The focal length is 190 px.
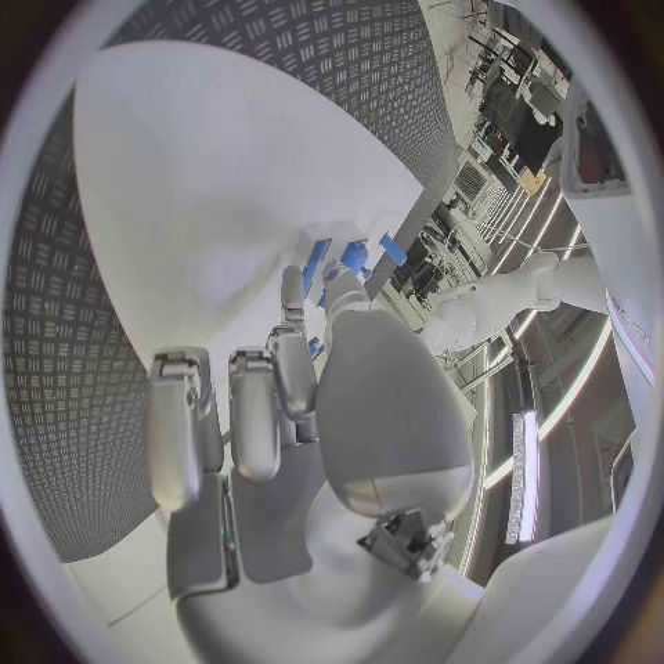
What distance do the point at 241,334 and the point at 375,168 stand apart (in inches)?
6.36

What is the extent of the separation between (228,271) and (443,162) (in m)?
0.406

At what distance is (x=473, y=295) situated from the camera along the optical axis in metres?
0.326

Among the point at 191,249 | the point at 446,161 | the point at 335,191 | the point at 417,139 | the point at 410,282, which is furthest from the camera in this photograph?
the point at 410,282

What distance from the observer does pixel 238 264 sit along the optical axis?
0.324 feet

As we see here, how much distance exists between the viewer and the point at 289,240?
11.9 cm

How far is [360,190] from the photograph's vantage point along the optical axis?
13.9 centimetres

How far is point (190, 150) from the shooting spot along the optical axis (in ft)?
0.141

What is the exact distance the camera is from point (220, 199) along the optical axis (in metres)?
0.066

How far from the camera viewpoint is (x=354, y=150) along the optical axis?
0.103 m

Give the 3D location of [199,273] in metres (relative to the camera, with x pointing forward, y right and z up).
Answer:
(0.081, -0.064, 0.023)

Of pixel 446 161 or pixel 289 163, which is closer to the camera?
pixel 289 163

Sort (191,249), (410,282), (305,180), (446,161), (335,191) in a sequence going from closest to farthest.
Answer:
(191,249), (305,180), (335,191), (446,161), (410,282)

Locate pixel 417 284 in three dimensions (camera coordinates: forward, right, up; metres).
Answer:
(1.736, 0.930, 0.374)

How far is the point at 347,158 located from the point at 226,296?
0.108 metres

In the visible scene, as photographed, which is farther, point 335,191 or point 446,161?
point 446,161

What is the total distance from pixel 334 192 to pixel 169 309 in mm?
119

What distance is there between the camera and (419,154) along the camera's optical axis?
0.176 meters

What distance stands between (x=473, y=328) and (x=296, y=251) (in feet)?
1.224

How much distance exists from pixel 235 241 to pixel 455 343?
401 millimetres

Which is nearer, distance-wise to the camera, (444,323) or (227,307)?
(227,307)

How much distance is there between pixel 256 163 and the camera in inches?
2.63

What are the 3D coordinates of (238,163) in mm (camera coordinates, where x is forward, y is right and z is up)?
(61, -36, 55)
